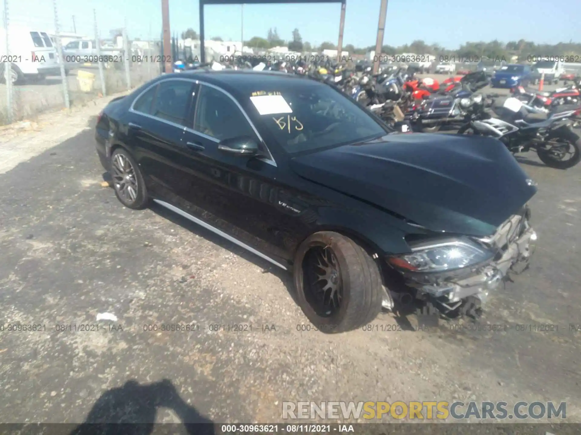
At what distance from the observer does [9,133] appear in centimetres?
873

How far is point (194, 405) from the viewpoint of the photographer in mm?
2389

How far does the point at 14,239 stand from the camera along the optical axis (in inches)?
167

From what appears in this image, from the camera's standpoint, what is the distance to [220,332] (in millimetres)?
2977

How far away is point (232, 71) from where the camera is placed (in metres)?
4.11

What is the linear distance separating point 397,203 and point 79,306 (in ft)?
8.20

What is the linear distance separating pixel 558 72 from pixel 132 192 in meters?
28.1

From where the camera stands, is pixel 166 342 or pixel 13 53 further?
pixel 13 53

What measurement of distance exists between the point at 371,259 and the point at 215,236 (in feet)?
7.07

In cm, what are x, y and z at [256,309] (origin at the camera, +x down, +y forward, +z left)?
(71, 323, 26)

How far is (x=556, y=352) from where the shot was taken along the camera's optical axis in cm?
282

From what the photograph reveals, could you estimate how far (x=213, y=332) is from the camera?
297 centimetres

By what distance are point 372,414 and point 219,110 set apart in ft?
8.39

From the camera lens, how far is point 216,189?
3.54 meters

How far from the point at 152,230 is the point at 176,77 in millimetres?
1606

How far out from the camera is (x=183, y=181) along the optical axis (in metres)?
3.87

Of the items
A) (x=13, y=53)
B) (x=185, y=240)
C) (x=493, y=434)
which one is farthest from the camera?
(x=13, y=53)

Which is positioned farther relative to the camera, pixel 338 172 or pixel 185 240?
pixel 185 240

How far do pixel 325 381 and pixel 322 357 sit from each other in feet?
0.66

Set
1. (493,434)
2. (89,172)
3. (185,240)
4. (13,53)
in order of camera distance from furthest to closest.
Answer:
(13,53)
(89,172)
(185,240)
(493,434)

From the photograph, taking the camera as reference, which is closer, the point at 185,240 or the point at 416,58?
the point at 185,240

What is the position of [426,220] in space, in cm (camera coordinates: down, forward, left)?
(2, 247, -80)

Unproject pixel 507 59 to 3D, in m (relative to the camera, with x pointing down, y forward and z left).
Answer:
(-13.43, 35.53, -18.43)
